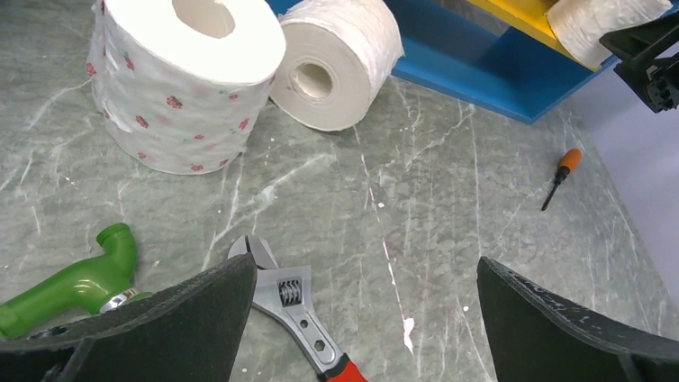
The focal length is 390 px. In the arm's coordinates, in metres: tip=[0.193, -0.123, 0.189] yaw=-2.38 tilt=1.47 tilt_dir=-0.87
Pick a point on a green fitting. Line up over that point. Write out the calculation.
Green fitting: at (86, 287)
Spot straight below the gripper: (236, 353)
Gap right in the image ~ -0.099 m
Gap up in the image ~ 0.019 m
Image right, in the arm's axes = (cos(yaw), sin(yaw)) = (cos(-2.38), sin(-2.38)) = (-0.724, -0.690)
Image up, in the arm's axes = (-sin(yaw), cos(yaw)) = (0.690, -0.724)
Move = gap right * image right + gap up * image up = -0.099 * (-0.724, -0.690) + 0.019 * (0.690, -0.724) = (0.085, 0.055) m
New position = tip + move = (0.193, -0.123) + (0.085, 0.055) = (0.278, -0.068) m
Distance to move = sqrt(0.085**2 + 0.055**2) = 0.101 m
Lined up before moving (within 0.02 m)? 0.101 >= 0.02, so no
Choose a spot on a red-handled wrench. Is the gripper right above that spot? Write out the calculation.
Red-handled wrench: at (282, 299)
Spot straight below the gripper: (236, 353)
Gap right in the image ~ 0.023 m
Gap up in the image ~ 0.042 m
Image right, in the arm's axes = (cos(yaw), sin(yaw)) = (cos(-2.38), sin(-2.38)) = (-0.724, -0.690)
Image up, in the arm's axes = (-sin(yaw), cos(yaw)) = (0.690, -0.724)
Move = gap right * image right + gap up * image up = 0.023 * (-0.724, -0.690) + 0.042 * (0.690, -0.724) = (0.012, -0.046) m
New position = tip + move = (0.193, -0.123) + (0.012, -0.046) = (0.205, -0.169) m
Distance to move = sqrt(0.012**2 + (-0.046)**2) = 0.048 m
Lined up (within 0.02 m)? 0.048 >= 0.02, so no
